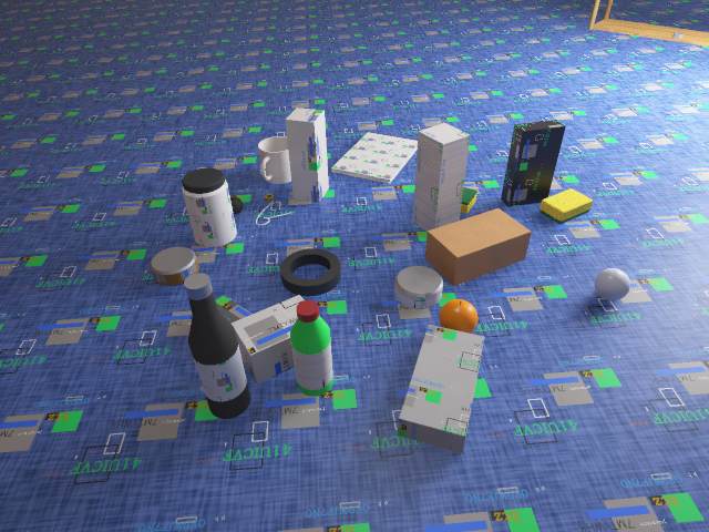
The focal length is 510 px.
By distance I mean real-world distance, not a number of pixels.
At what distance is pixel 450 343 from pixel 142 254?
647 millimetres

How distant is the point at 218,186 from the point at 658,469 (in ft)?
2.740

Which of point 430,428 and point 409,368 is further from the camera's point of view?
point 409,368

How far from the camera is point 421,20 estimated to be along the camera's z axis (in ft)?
8.182

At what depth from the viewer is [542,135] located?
3.460 feet

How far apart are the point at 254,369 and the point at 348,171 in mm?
666

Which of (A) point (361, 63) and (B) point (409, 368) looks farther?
(A) point (361, 63)

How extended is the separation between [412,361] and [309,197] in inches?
20.69

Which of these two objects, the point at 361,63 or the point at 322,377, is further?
the point at 361,63

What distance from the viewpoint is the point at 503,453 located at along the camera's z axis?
0.676 meters

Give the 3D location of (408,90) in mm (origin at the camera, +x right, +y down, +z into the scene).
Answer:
(183, -599, 1744)

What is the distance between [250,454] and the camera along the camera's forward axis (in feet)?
2.235

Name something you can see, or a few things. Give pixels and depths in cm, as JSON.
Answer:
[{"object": "ball", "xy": [612, 284], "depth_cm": 86.9}, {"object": "book", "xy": [377, 157], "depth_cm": 132.9}, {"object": "box", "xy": [307, 153], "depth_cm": 111.0}]

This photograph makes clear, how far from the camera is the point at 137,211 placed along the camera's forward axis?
1.167 metres

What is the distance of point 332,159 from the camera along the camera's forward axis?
4.438ft

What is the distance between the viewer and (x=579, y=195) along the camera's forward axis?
1125 mm

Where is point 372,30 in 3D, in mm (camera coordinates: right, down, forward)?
(85, -1089, 2365)

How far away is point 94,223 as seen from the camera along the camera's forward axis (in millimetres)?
1130
